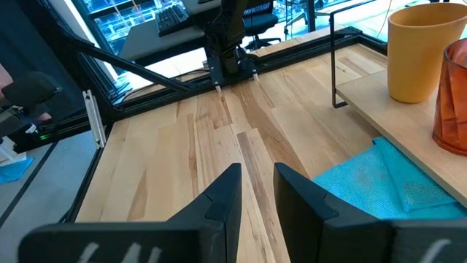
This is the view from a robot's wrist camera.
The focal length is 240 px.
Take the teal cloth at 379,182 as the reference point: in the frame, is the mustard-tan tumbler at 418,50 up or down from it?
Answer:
Up
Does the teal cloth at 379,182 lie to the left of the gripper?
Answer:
No
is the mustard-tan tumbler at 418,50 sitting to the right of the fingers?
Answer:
Yes
